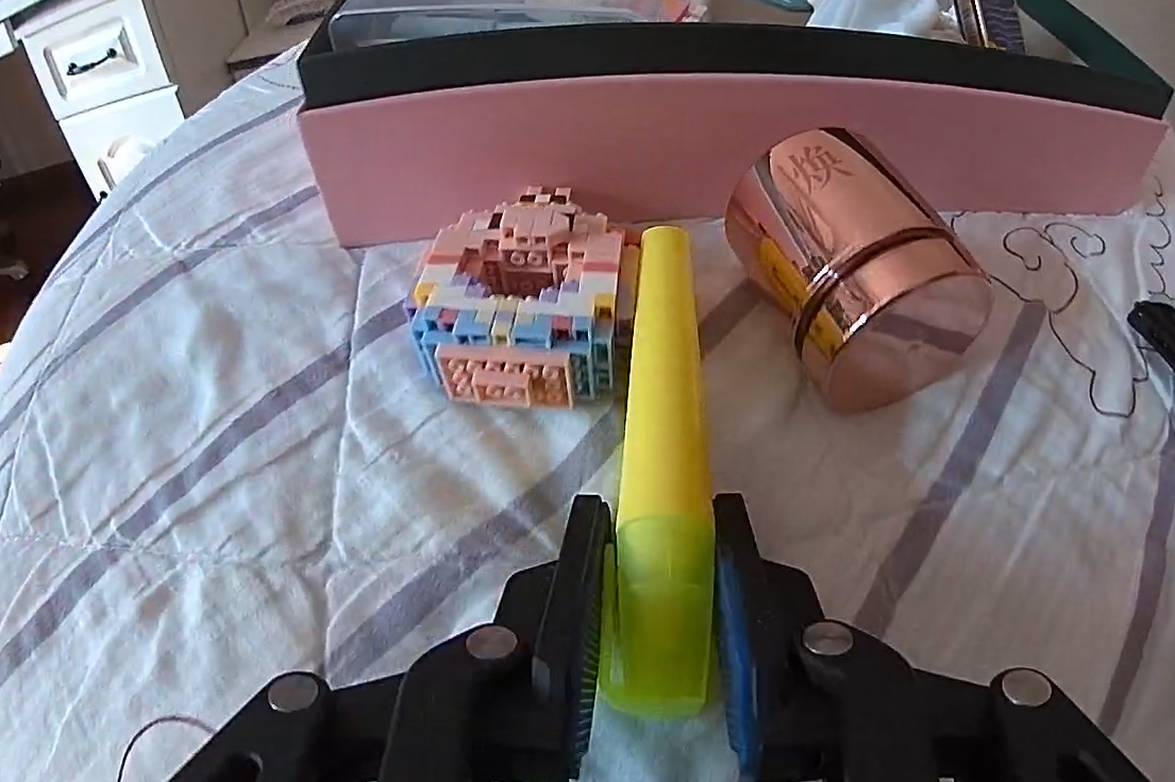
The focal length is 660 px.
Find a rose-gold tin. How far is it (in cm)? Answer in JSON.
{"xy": [862, 276], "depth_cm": 12.1}
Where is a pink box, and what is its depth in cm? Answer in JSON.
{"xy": [727, 147], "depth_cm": 16.8}
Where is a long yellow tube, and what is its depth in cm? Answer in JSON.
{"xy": [661, 380], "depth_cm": 12.2}
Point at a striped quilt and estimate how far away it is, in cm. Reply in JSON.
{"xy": [238, 446], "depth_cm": 12.6}
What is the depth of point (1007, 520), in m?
0.13
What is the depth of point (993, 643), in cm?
10.8
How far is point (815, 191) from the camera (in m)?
0.14
